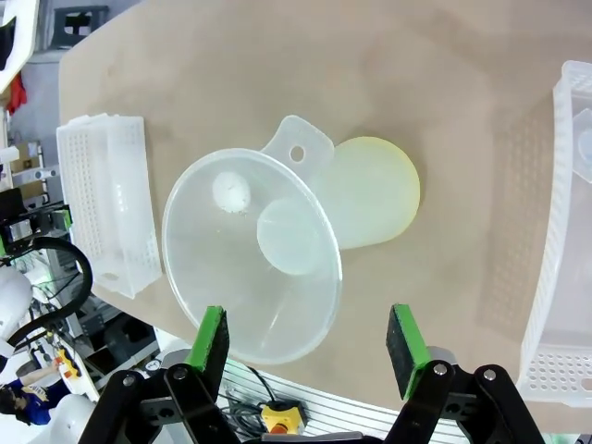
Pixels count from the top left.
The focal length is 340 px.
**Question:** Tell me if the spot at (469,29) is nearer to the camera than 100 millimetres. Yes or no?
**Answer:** No.

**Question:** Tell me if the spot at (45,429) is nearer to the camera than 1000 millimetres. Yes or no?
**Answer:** Yes.

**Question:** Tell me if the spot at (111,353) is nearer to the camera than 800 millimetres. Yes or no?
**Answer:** No.

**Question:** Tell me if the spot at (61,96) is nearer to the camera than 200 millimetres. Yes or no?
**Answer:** No.

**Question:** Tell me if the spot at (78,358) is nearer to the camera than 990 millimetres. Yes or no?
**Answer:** No.

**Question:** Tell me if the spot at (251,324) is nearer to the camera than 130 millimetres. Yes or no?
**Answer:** No.

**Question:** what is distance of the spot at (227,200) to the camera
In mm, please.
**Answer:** Approximately 174 millimetres.

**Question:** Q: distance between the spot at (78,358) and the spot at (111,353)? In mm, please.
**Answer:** Approximately 615 millimetres.

